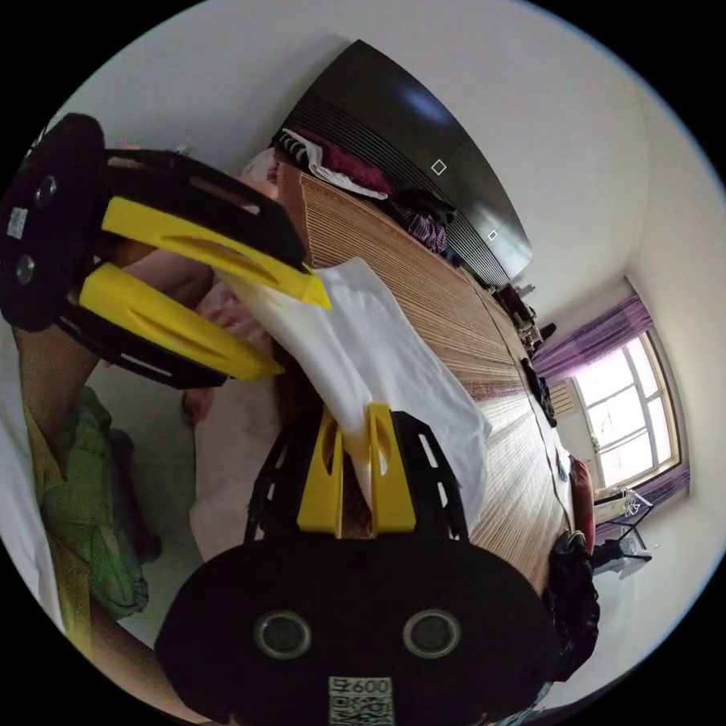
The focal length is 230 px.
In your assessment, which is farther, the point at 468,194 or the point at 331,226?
the point at 468,194

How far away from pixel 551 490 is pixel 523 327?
2703mm

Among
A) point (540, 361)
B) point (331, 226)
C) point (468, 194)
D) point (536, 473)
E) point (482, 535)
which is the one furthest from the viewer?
point (540, 361)

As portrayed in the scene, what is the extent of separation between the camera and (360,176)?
35.54 inches

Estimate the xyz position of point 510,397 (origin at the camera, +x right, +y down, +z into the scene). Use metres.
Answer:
(0.755, 0.163, 1.019)

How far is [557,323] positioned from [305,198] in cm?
676.8

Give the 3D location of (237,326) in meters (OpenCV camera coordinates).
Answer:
(-0.216, -0.066, 0.358)

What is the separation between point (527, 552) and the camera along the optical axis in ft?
1.731

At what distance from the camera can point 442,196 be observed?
1649mm

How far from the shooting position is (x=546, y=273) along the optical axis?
3081 mm

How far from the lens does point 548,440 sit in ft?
4.523

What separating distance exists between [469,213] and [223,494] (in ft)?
8.598

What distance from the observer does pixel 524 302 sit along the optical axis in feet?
11.575

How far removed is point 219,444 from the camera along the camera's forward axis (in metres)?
0.296

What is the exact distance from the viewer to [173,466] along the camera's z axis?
2.349 feet

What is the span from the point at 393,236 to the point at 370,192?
0.997 feet

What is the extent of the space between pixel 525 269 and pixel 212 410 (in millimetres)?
4128

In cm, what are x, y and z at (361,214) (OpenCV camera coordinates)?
(-0.3, -64.3, 88.1)

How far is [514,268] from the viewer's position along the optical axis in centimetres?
270.6

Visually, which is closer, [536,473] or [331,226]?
[331,226]

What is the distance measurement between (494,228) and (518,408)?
209.5 cm

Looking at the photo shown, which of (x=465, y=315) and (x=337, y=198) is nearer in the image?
(x=337, y=198)

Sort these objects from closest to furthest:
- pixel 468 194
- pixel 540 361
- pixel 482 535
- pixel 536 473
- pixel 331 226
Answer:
pixel 482 535 < pixel 331 226 < pixel 536 473 < pixel 468 194 < pixel 540 361
